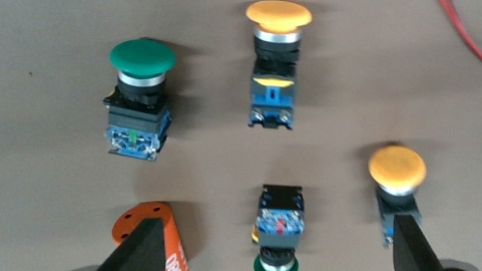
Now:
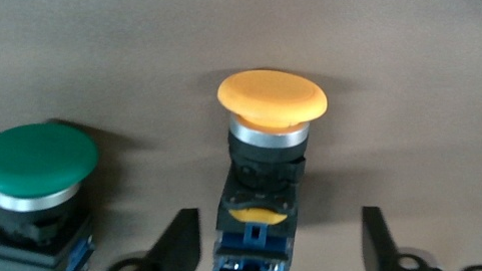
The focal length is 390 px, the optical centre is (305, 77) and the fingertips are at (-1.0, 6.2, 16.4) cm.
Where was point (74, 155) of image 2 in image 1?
[162, 55]
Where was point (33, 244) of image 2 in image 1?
[145, 107]
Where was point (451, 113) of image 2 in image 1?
[391, 24]
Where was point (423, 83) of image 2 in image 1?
[373, 5]
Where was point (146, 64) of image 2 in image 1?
out of view
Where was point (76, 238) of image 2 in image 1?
[164, 108]
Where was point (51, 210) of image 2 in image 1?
[152, 87]
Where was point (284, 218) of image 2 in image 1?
[289, 83]
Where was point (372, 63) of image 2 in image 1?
out of view
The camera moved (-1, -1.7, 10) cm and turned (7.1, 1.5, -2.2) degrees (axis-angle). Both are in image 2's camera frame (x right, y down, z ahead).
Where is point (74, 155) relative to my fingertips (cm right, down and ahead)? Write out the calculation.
Match in image 1: (162, 55)
Lens distortion: small
With the camera's turn undone = (162, 55) rotated by (-7.1, -1.5, 2.2) degrees = (150, 98)
Shift in x = 150 - 74 = 76 px
Pixels from centre = 150 - 305 = -155 px
Depth = (focal length × move right - pixels from centre × move ahead) / shift = (390 × (-1) - (-155) × 10) / 76 = (-390 - (-1550)) / 76 = 1160 / 76 = 15.3 cm
Right of the camera = (x - centre x) × depth / focal length = (74 - 305) × 15.3 / 390 = -9.1 cm
Down from the camera = (y - centre y) × depth / focal length = (155 - 77) × 15.3 / 390 = 3.1 cm
From the fingertips = (right, down, depth) - fingertips = (-9.1, 3.1, 15.3) - (-1.0, 6.2, 16.4) = (-8.1, -3.1, -1.1) cm
If I closed now, would that point be between the fingertips? no
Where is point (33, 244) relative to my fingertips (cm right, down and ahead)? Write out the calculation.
Match in image 1: (145, 107)
Lens distortion: small
With the camera's turn undone = (145, 107) rotated by (-7.1, -1.5, 2.2) degrees = (128, 150)
Shift in x = 128 - 33 = 95 px
Pixels from centre = 128 - 305 = -177 px
Depth = (focal length × move right - pixels from centre × move ahead) / shift = (390 × (-1) - (-177) × 10) / 95 = (-390 - (-1770)) / 95 = 1380 / 95 = 14.5 cm
Right of the camera ≈ -10.3 cm
Down from the camera ≈ 6.3 cm
From the fingertips = (right, down, depth) - fingertips = (-10.3, 6.3, 14.5) - (-1.0, 6.2, 16.4) = (-9.3, 0.1, -1.9) cm
If I closed now, would that point be between the fingertips? no
